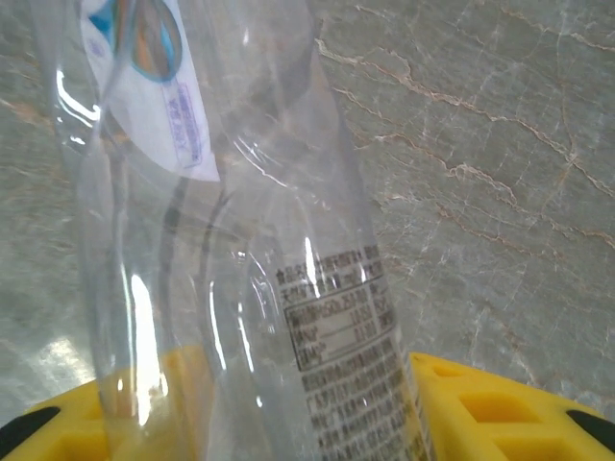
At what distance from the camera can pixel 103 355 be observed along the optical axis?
226mm

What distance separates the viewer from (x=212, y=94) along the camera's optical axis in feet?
0.789

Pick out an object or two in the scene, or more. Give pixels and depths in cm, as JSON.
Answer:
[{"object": "bottle", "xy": [240, 240], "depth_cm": 22.8}]

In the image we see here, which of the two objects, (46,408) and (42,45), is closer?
(46,408)

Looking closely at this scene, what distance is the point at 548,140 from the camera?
22.1 cm

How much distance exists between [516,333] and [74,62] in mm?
330

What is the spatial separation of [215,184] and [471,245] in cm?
15.7

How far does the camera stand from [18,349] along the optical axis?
0.233 meters

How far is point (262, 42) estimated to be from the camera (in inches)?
9.60

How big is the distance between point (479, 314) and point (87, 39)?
0.311m

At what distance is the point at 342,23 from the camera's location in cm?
24.5

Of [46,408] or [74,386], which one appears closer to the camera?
[46,408]

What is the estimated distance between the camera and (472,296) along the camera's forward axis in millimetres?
212

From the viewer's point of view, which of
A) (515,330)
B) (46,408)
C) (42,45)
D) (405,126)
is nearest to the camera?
(46,408)

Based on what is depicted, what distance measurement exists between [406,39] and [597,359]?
0.217 m

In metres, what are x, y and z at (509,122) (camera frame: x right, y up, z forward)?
(0.120, 0.063, 0.225)

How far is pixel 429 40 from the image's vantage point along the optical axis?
0.779ft

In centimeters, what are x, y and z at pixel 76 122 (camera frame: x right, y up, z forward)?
(-15.8, 7.1, 25.0)
